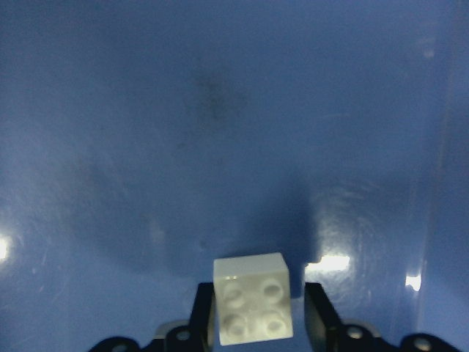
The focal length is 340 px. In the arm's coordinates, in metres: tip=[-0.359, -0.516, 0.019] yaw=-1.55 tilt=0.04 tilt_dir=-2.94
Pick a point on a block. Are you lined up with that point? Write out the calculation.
Block: pixel (251, 284)
Where the gripper would land: (262, 298)
Error right in the picture ≈ -0.006 m
Error up in the picture ≈ 0.012 m
Picture right, in the arm's axes = (cos(yaw), sin(yaw)) = (cos(-1.55), sin(-1.55)) = (0.021, -1.000)
Picture up, in the arm's axes = (-sin(yaw), cos(yaw)) = (1.000, 0.021)
Move = error right * picture right + error up * picture up = -0.006 * (0.021, -1.000) + 0.012 * (1.000, 0.021) = (0.012, 0.006) m
New position = tip + move = (-0.359, -0.516) + (0.012, 0.006) = (-0.347, -0.510) m
Length of the move = sqrt(0.012^2 + 0.006^2) = 0.013 m
Lined up (within 0.02 m)? 0.013 < 0.02, so yes
